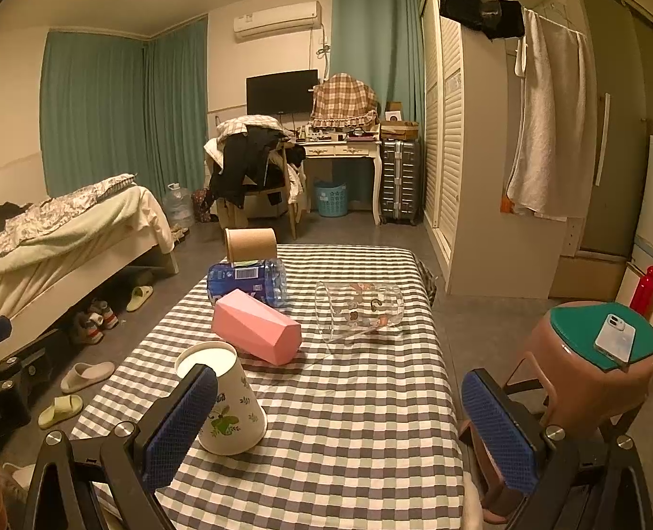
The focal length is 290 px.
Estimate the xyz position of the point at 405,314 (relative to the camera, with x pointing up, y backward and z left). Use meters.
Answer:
(-0.066, -0.386, -0.108)

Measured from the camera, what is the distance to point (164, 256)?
5.479 ft

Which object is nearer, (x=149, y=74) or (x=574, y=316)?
(x=574, y=316)

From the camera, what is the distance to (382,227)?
2.364 meters

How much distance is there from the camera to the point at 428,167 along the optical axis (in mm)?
2277

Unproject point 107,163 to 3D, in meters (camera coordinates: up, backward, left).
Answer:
(1.153, -2.423, 2.409)

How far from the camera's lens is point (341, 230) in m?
2.321

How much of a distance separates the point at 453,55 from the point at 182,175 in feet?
10.212

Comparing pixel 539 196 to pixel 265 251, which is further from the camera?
pixel 539 196

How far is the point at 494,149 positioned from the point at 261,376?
1.245 m

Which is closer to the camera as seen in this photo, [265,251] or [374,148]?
[265,251]

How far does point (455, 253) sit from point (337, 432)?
4.011ft

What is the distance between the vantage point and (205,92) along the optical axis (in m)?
2.702

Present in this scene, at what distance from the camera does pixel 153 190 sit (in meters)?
3.198

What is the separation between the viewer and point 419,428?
21.7 centimetres

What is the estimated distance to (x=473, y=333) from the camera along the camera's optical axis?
1087mm

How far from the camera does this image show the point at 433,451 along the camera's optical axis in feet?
0.630

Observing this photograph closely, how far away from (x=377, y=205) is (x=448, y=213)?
0.858 metres

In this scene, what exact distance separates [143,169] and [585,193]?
4.163 meters

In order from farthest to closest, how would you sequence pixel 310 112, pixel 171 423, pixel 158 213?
1. pixel 310 112
2. pixel 158 213
3. pixel 171 423

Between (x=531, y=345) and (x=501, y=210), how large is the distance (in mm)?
890

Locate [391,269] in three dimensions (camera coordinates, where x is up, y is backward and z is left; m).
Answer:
(-0.008, -0.518, -0.117)

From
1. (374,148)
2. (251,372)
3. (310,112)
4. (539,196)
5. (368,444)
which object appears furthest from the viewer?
(310,112)
